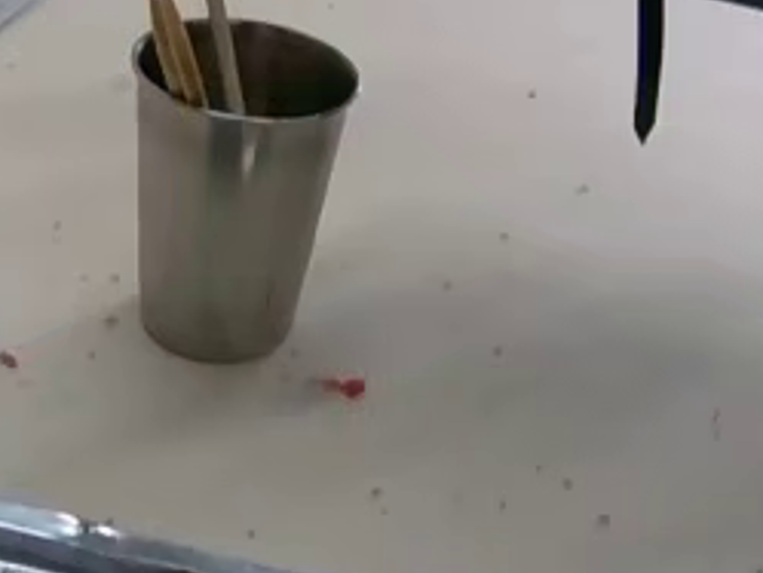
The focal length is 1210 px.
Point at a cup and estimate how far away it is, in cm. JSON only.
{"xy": [231, 194], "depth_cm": 30.9}
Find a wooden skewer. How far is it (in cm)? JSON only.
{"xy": [222, 38], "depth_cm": 30.8}
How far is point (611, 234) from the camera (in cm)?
43.2
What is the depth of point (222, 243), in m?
0.319
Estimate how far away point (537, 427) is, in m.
0.337
